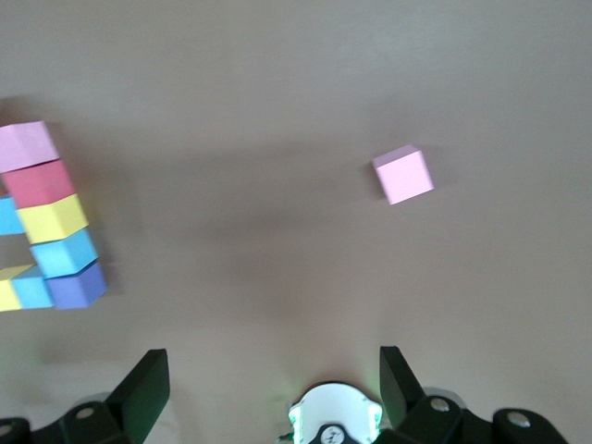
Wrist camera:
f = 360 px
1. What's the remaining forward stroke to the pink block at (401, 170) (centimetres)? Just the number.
34.7
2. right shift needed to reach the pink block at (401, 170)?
yes
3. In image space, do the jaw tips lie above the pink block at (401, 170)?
no
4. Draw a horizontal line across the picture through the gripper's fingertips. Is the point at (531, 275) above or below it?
above
